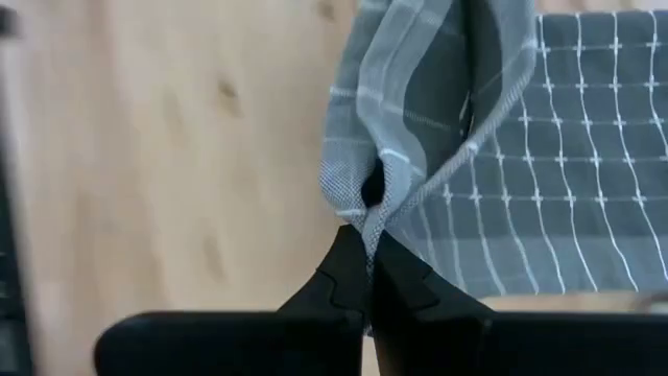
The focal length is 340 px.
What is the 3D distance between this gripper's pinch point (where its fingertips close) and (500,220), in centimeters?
18.3

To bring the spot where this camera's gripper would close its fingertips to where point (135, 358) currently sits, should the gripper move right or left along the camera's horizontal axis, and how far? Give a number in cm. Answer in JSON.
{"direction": "left", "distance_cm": 3.1}

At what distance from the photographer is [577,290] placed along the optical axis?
251 mm

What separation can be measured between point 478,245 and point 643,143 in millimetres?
164

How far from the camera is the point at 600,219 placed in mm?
258

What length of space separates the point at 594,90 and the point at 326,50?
0.747 feet

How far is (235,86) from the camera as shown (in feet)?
0.95

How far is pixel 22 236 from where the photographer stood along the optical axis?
0.26 m

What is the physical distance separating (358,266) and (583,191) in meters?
0.27

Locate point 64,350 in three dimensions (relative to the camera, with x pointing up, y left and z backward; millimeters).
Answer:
(-122, 199, -247)

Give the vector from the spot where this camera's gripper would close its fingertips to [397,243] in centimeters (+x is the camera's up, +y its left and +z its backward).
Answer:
(0.3, -0.6, 2.2)

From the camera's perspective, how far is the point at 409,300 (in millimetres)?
62

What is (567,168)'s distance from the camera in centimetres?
26.5

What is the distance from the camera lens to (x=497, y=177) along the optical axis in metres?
0.26

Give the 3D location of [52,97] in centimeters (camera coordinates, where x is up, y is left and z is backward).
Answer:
(7.3, 23.4, -27.8)

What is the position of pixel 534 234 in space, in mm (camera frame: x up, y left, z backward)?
(-37, -153, -253)

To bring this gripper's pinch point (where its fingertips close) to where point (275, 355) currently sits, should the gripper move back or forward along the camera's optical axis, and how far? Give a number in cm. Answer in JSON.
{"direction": "back", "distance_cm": 7.5}

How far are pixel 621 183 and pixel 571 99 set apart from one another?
0.08m

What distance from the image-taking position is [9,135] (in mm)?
273

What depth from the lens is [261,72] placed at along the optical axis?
293mm

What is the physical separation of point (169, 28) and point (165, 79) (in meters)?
0.05

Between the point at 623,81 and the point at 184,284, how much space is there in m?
0.39
